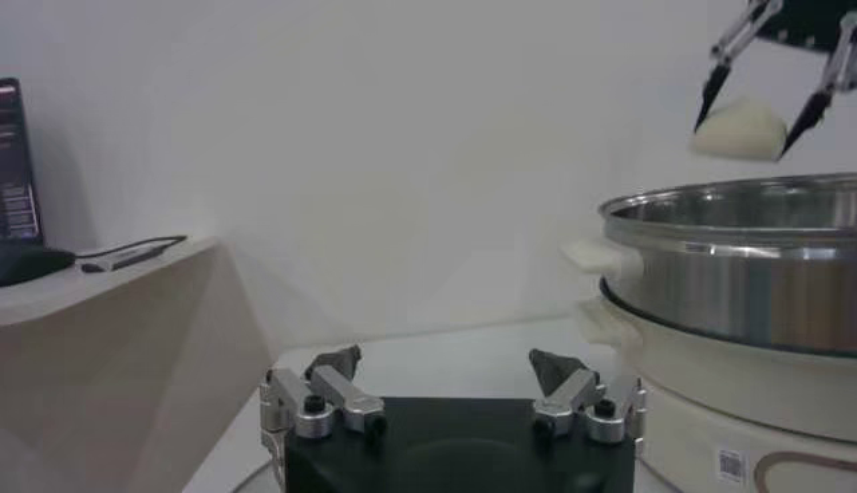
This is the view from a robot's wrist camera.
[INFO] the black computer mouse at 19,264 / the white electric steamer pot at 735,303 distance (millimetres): 681
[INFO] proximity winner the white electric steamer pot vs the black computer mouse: white electric steamer pot
